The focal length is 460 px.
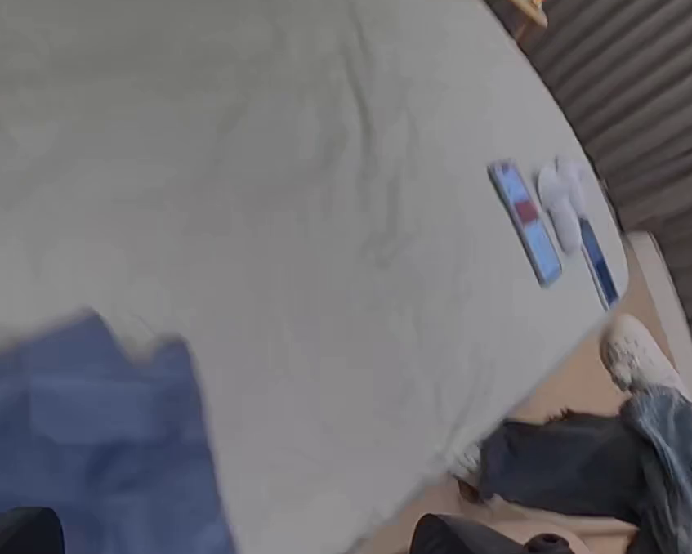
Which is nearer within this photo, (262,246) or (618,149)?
(262,246)

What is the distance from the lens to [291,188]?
35.4cm

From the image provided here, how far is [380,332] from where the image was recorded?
0.360 meters

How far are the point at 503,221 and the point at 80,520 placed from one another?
54.3cm

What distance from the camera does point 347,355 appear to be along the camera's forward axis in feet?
1.087

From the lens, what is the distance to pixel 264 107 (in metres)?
0.370

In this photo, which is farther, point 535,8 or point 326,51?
point 535,8

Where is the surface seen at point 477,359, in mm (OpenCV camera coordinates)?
(127, 75, 431)

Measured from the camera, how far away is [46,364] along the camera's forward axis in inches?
7.46

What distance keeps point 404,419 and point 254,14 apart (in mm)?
401

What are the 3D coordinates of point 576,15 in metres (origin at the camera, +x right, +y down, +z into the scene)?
(1.609, -1.725, 2.595)

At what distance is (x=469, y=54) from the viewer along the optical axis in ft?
2.416

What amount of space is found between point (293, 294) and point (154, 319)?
10.2 cm

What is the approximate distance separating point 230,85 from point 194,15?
0.289 feet

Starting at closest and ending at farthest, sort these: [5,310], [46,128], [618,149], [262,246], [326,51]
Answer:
1. [5,310]
2. [46,128]
3. [262,246]
4. [326,51]
5. [618,149]

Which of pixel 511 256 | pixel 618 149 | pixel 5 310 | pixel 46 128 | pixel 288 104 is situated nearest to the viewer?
pixel 5 310

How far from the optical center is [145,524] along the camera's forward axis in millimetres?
196

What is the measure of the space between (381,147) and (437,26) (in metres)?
0.403

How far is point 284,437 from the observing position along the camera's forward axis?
0.276 meters

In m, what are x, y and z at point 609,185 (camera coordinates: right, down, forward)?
(1.778, -0.621, 2.810)

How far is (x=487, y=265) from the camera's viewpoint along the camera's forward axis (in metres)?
0.502

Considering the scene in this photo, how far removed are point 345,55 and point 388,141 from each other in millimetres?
116

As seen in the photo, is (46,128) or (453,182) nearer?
(46,128)
